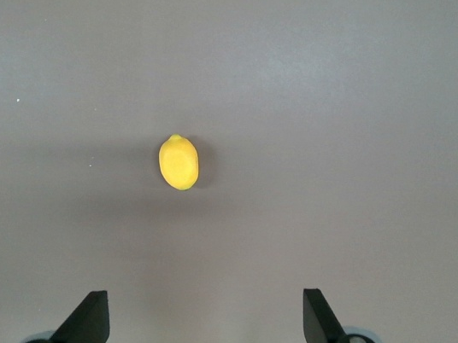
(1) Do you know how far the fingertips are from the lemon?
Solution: 368 millimetres, roughly.
